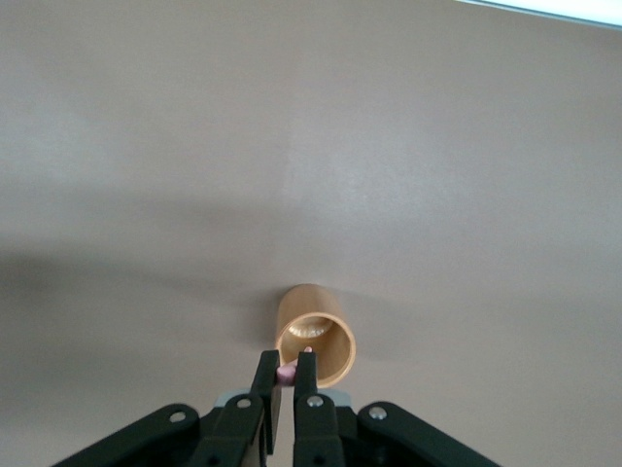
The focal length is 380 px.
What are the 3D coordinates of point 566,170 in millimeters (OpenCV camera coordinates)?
(337, -86, 496)

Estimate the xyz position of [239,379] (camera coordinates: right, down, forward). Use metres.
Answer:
(-0.100, 0.196, 0.508)

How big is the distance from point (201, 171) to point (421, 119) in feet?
0.939

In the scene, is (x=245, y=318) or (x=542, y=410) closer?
(x=245, y=318)

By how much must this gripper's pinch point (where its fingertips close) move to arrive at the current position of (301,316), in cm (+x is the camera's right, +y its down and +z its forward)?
(-0.1, 2.3, 21.8)

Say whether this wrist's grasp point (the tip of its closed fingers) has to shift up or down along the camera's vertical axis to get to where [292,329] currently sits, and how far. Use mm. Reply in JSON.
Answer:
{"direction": "down", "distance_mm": 64}

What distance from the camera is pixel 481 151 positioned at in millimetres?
487

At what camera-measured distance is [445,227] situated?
49.7 centimetres

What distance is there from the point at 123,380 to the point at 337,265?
1.068 ft

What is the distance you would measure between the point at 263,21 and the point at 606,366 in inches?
26.04

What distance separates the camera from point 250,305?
496 mm

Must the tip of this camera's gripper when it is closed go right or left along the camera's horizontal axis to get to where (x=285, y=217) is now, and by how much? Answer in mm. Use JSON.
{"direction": "left", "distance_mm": 25}

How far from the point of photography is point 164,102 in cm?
46.0

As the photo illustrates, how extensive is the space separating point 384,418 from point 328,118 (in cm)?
41.7

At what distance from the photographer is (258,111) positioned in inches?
18.38

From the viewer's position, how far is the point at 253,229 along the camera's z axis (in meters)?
0.484

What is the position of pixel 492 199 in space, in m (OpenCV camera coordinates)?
(0.237, -0.047, 0.496)

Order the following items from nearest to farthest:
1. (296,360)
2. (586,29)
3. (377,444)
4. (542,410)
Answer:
1. (377,444)
2. (296,360)
3. (586,29)
4. (542,410)

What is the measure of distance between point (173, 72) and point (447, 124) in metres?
0.348

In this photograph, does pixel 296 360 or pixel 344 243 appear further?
pixel 344 243

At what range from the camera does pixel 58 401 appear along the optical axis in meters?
0.498

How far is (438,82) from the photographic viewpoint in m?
0.474

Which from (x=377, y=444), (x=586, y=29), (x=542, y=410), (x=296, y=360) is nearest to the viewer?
(x=377, y=444)

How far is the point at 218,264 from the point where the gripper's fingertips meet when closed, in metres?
0.343

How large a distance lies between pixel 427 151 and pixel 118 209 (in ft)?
1.314

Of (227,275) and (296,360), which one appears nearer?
(296,360)

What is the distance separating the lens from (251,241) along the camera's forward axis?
486 mm
